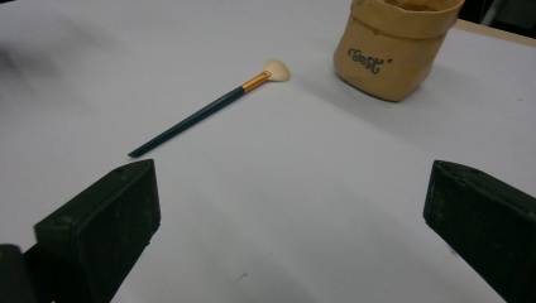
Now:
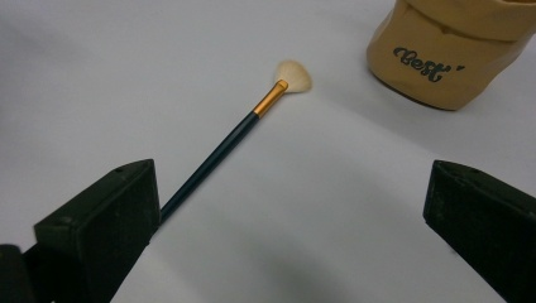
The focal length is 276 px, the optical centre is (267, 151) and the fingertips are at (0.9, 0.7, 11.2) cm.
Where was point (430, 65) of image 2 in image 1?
[370, 59]
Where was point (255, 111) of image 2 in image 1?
[243, 86]
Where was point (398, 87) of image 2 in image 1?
[354, 82]
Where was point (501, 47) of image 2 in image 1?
[413, 44]
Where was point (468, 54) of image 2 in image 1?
[392, 50]
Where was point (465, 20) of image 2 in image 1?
[386, 24]
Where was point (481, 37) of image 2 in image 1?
[398, 35]
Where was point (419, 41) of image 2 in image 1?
[361, 41]
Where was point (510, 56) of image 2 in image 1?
[425, 51]
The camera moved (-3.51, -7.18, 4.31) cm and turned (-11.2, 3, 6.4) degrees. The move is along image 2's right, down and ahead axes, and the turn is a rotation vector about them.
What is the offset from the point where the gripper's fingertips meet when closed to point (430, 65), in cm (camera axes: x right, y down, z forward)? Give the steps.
Same point in image 1: (370, 59)
Lens distortion: small
Without the rotation = (370, 59) rotated by (11.2, -3, -6.4) degrees = (348, -15)
Shift in x = 348 - 430 = -82 px
Pixels from centre = 348 - 267 = 81 px
Depth = (focal length · move right - pixels from centre · move ahead) / shift = (276 · (-3.51) - 81 · 4.31) / (-82) = (-968.76 - 349.11) / (-82) = -1317.87 / (-82) = 16.1 cm
Right of the camera = (x - centre x) · depth / focal length = (430 - 267) · 16.1 / 276 = 9.5 cm
Down from the camera = (y - centre y) · depth / focal length = (65 - 151) · 16.1 / 276 = -5.0 cm
From the fingertips = (right, down, depth) - fingertips = (9.5, -5.0, 16.1) - (0.9, 0.7, 11.2) = (8.6, -5.7, 4.9) cm
Would the fingertips close on that exact spot? no
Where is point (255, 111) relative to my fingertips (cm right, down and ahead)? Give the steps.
Same point in image 1: (243, 86)
Lens distortion: small
Without the rotation = (243, 86) rotated by (11.2, -3, -6.4) degrees = (215, 29)
Shift in y = 29 - 111 = -82 px
Pixels from centre = 29 - 151 = -122 px
Depth = (focal length · move down - pixels from centre · move ahead) / shift = (276 · (-7.18) - (-122) · 4.31) / (-82) = (-1981.68 - (-525.82)) / (-82) = -1455.86 / (-82) = 17.8 cm
Right of the camera = (x - centre x) · depth / focal length = (255 - 267) · 17.8 / 276 = -0.8 cm
Down from the camera = (y - centre y) · depth / focal length = (111 - 151) · 17.8 / 276 = -2.6 cm
From the fingertips = (right, down, depth) - fingertips = (-0.8, -2.6, 17.8) - (0.9, 0.7, 11.2) = (-1.7, -3.3, 6.6) cm
Would the fingertips close on that exact spot? no
